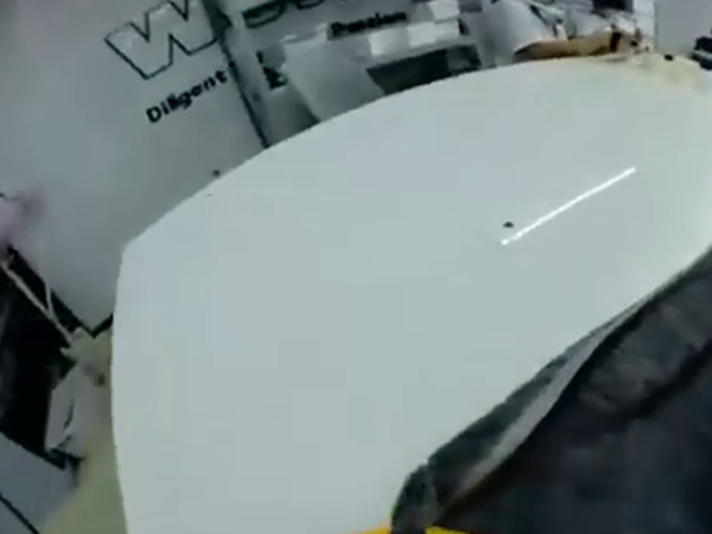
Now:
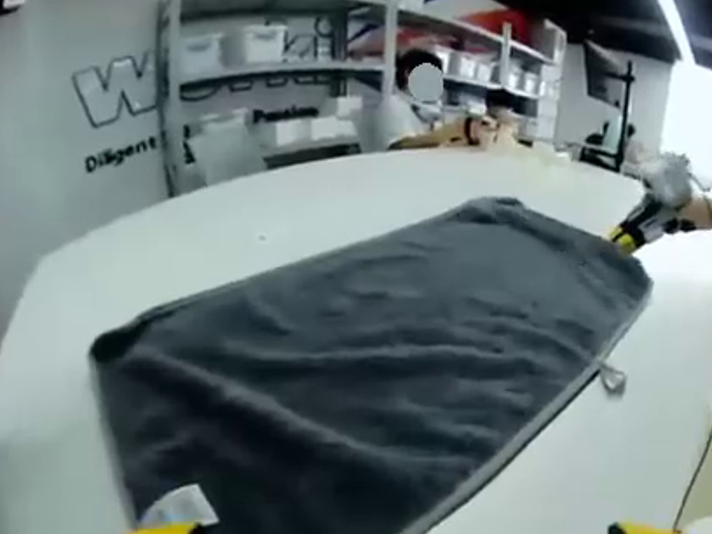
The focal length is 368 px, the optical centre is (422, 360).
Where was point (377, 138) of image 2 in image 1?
[498, 44]
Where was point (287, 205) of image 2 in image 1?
[482, 151]
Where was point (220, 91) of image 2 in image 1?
[287, 10]
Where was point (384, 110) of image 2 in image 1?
[500, 15]
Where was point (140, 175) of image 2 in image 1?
[216, 110]
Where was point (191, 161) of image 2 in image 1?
[277, 85]
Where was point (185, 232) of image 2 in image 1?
[348, 201]
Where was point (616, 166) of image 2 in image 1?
out of view
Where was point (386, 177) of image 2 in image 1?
[572, 106]
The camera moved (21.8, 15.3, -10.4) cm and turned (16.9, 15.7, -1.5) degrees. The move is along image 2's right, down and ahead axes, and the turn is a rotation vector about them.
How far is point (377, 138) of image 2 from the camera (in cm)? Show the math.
Match in image 1: (498, 44)
Lens distortion: too large to triangulate
Depth ≈ 156.1 cm
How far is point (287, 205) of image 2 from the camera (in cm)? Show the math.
Match in image 1: (482, 151)
Lens distortion: too large to triangulate
Depth ≈ 63.7 cm
